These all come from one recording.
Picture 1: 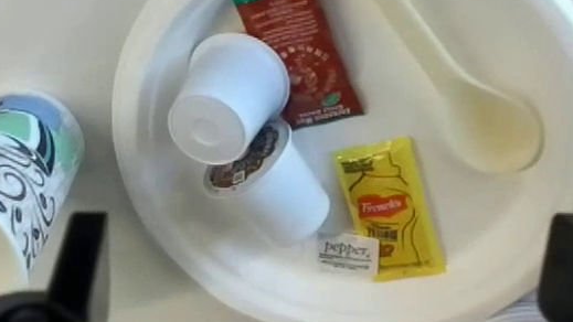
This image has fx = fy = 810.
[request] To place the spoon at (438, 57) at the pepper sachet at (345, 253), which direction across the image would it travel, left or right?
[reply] Left
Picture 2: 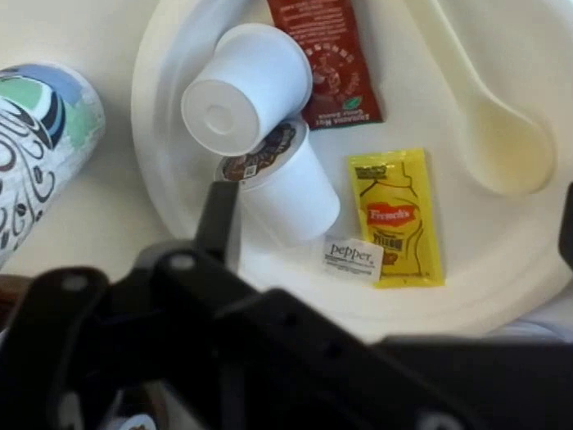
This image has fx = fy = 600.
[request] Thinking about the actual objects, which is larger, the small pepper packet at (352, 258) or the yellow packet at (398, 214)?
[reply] The yellow packet
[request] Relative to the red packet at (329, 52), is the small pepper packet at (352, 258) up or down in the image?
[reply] Down
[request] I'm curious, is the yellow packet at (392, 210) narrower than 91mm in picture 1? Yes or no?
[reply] Yes
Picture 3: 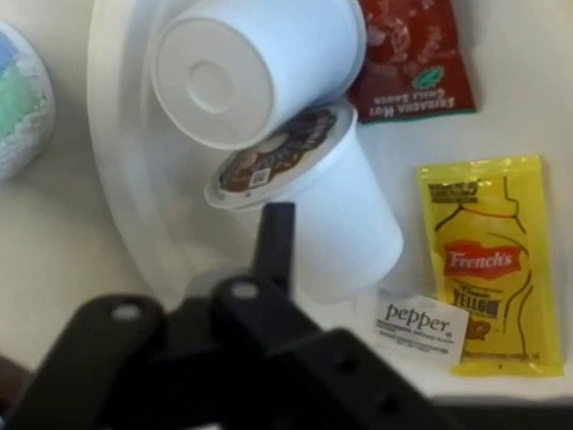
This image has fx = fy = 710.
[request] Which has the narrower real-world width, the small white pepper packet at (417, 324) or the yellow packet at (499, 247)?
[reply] The small white pepper packet
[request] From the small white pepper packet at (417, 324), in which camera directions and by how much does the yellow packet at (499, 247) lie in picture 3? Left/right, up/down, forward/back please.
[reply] Right: 23mm, up: 29mm, back: 18mm
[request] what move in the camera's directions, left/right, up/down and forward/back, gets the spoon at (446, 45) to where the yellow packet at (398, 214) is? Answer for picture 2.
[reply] Left: 12mm, down: 78mm, forward: 48mm
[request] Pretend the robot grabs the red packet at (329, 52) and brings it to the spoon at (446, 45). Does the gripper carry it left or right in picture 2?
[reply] Right
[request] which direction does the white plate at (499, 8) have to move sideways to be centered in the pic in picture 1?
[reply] Left
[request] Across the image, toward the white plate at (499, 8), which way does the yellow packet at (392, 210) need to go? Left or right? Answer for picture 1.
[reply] Right
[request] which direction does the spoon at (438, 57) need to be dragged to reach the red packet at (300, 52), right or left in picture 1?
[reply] Left
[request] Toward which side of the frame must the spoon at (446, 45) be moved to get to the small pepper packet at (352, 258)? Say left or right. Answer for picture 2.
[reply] Left
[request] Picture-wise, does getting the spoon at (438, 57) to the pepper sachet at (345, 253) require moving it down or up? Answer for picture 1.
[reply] Down
